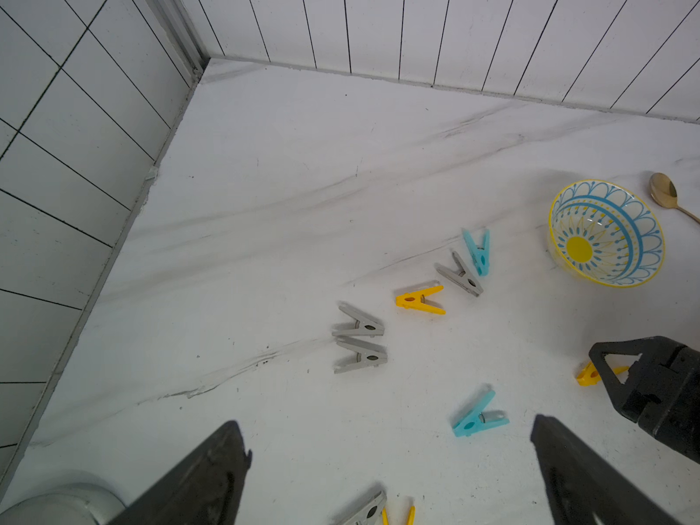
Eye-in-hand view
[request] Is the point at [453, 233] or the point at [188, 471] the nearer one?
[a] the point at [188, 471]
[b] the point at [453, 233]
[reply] a
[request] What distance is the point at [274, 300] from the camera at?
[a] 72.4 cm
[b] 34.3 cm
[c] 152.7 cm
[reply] b
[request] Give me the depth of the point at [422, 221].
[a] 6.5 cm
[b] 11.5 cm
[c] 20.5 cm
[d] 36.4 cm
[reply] d
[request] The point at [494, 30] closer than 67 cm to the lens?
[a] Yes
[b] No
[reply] a
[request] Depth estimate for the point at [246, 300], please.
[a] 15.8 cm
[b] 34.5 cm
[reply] b
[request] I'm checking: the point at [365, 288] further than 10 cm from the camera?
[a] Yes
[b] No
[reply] a
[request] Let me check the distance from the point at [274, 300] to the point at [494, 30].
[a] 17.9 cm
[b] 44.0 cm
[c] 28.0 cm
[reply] b
